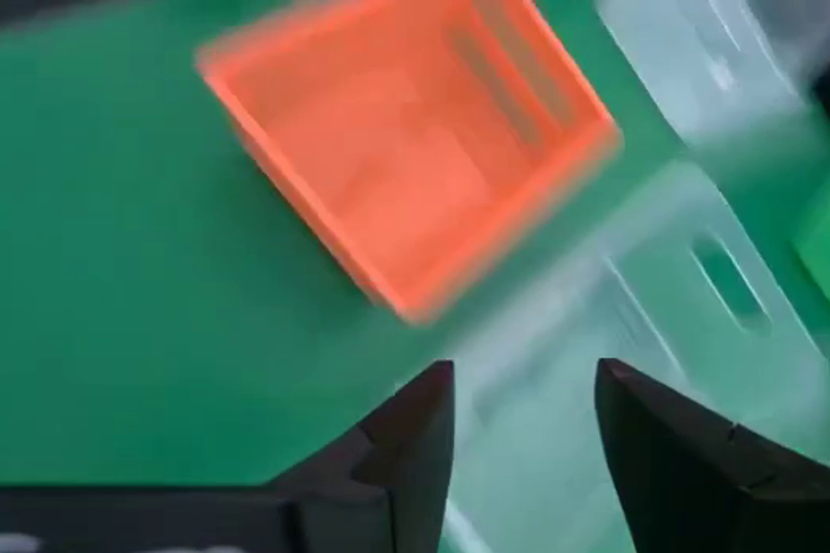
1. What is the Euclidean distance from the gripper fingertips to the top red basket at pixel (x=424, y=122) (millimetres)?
My estimate: 203 mm.
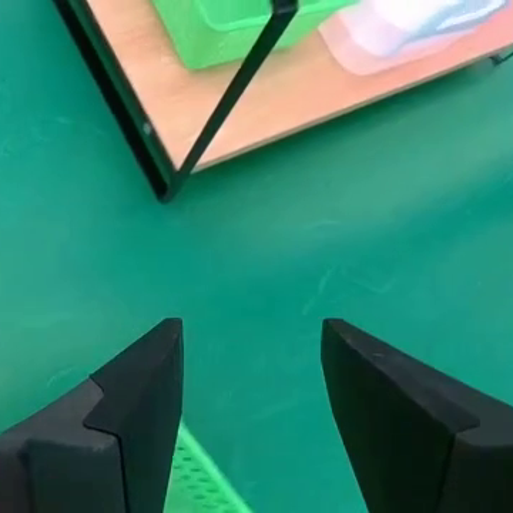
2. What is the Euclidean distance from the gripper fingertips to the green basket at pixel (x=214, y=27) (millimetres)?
My estimate: 197 mm.
